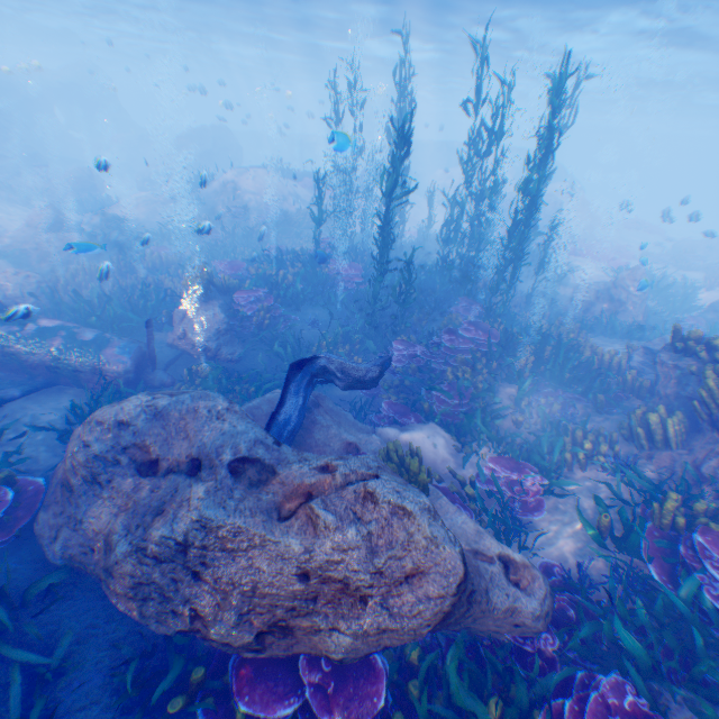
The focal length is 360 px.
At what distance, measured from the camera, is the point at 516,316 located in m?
12.9

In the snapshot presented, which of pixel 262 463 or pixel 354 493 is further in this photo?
pixel 262 463

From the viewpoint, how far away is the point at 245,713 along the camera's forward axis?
3.97m

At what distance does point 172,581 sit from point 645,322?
19606 mm

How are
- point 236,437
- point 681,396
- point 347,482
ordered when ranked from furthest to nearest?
point 681,396 → point 236,437 → point 347,482

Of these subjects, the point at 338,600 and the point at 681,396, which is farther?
the point at 681,396

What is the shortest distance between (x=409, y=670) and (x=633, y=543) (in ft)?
12.4

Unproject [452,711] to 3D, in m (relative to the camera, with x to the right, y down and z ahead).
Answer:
(1.06, 4.04, 4.12)

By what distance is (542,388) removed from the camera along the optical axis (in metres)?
8.87

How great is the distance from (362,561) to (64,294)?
43.6ft

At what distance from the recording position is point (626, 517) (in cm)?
559

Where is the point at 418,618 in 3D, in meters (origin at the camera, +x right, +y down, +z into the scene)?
(0.59, 2.60, 3.61)

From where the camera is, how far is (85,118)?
3753 centimetres

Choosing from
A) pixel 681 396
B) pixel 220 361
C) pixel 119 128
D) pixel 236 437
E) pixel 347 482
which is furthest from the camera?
pixel 119 128

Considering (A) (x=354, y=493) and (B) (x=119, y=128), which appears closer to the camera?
(A) (x=354, y=493)

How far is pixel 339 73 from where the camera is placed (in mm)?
43625

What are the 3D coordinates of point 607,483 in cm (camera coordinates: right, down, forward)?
(437, 219, 634)

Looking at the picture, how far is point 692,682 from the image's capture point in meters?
4.03

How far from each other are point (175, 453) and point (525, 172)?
4382 centimetres

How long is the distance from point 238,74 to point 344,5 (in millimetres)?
39198

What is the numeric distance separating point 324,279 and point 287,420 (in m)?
8.19

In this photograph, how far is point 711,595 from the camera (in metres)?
4.50

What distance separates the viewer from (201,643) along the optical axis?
16.1ft
